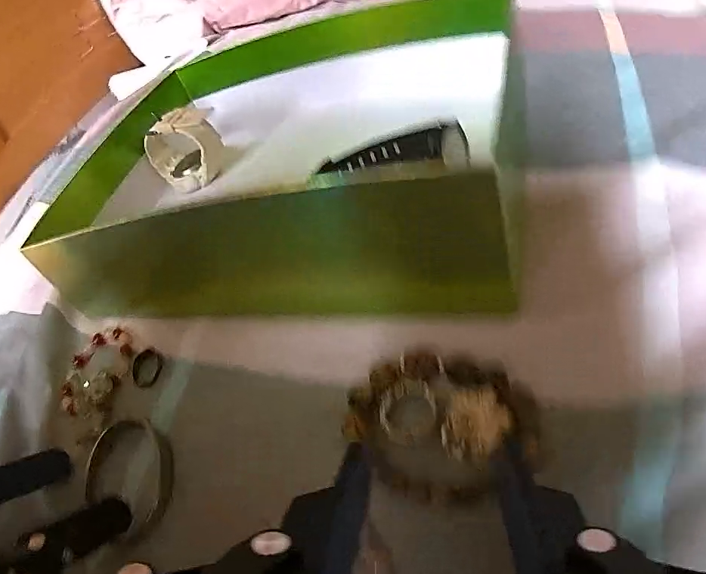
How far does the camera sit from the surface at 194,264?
0.191m
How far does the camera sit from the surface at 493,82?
0.284m
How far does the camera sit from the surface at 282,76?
0.327m
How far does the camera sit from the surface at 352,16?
0.276m
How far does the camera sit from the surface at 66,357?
0.261m
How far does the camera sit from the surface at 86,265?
0.218m
